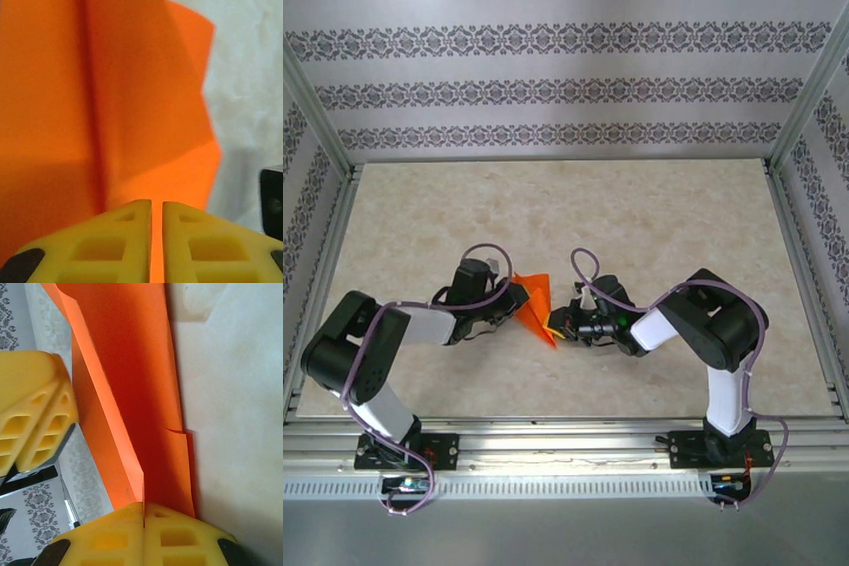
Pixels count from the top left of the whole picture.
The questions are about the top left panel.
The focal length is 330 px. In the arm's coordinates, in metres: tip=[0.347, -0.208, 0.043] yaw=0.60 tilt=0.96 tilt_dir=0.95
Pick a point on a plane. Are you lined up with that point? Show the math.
Plane: at (103, 88)
Spot straight below the gripper: (115, 200)
Offset right in the image: about -0.002 m
Offset up in the image: about 0.036 m
Image right, in the arm's axes = (cos(yaw), sin(yaw)) = (cos(0.60), sin(0.60)) = (0.825, 0.565)
Image up, in the arm's axes = (-sin(yaw), cos(yaw)) = (-0.565, 0.825)
Move = offset right * image right + offset up * image up = -0.002 * (0.825, 0.565) + 0.036 * (-0.565, 0.825) = (-0.022, 0.029) m
Target = tip + move = (0.347, -0.208) + (-0.022, 0.029) = (0.325, -0.179) m
Length of the move = sqrt((-0.022)^2 + 0.029^2) = 0.036 m
Lined up (within 0.02 m)? 0.036 >= 0.02, so no
